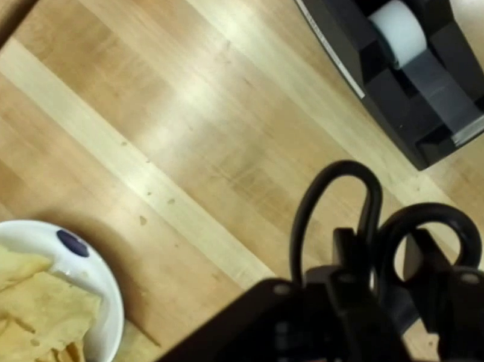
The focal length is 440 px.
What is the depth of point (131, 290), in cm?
35.0
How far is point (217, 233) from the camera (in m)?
0.34
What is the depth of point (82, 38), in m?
0.33
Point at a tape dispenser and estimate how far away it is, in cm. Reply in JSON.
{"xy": [391, 99], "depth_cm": 27.1}
